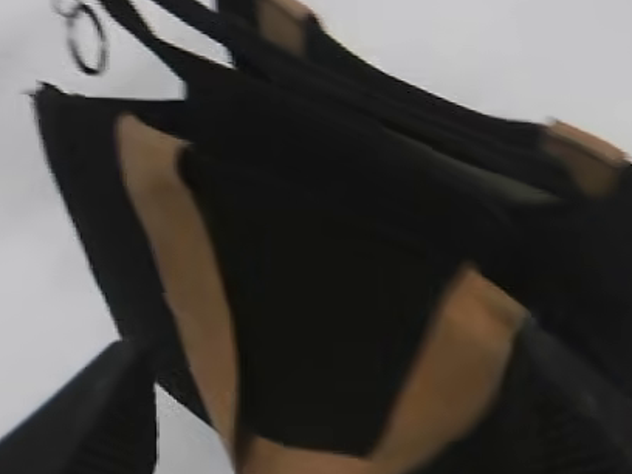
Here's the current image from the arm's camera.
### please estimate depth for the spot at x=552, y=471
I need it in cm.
9.7 centimeters or so.

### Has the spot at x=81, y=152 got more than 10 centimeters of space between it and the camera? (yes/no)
yes

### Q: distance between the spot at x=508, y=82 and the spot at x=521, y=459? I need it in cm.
Somewhere around 40.0 centimeters.

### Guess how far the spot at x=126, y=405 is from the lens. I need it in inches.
I'd estimate 4.1 inches.

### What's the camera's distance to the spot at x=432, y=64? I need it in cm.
Approximately 49.3 centimeters.

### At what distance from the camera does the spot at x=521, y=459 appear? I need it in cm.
Maybe 10.9 centimeters.

